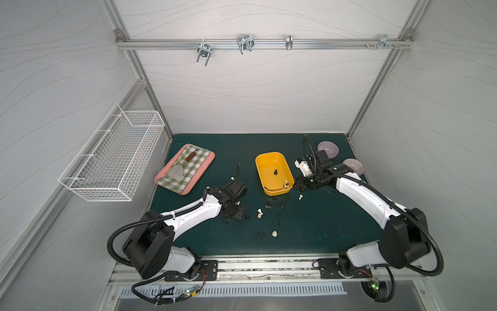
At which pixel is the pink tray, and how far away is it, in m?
(210, 158), 1.109 m
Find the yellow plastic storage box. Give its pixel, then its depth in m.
(276, 177), 1.042 m
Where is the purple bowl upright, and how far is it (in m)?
(331, 150), 1.120 m
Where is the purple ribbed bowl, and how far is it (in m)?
(357, 167), 1.045 m
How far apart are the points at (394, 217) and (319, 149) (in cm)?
67.0
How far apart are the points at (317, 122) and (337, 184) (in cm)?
69.8
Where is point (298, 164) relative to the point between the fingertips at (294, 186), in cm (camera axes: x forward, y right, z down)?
-4.7, 0.5, -10.0
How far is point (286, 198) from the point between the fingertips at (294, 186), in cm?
12.5
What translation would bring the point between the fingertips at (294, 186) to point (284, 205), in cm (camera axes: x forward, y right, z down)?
6.4, -3.9, 10.5
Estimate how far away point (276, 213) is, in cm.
89.8
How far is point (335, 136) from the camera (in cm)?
124.9
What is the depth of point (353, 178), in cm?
55.4
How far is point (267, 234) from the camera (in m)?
0.838
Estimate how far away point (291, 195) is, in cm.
96.0
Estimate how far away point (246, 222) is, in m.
0.877
